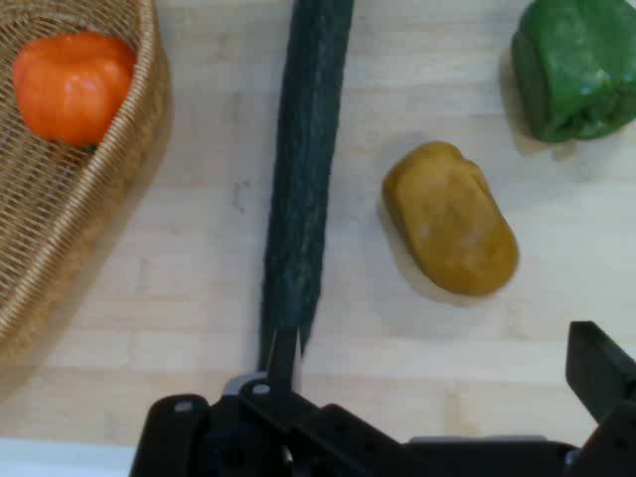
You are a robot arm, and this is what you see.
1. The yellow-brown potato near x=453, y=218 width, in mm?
Looks like 54 mm.
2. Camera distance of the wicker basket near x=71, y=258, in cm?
I'd say 36.2 cm.
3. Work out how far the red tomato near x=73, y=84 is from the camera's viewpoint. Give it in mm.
Approximately 357 mm.
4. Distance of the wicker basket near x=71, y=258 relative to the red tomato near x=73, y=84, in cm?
It's about 10.3 cm.
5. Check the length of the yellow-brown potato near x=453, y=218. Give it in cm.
I'd guess 9.1 cm.
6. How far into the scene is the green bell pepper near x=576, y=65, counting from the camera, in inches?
The green bell pepper near x=576, y=65 sits about 12.8 in away.
